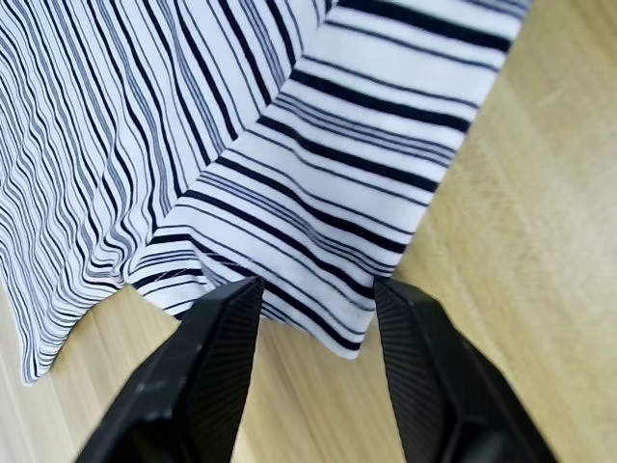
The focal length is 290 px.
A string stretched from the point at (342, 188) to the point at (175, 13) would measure 4.3 in.
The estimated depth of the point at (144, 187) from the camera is 5.9 in.
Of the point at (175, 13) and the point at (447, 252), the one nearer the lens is the point at (447, 252).
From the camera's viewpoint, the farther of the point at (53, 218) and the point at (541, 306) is the point at (53, 218).
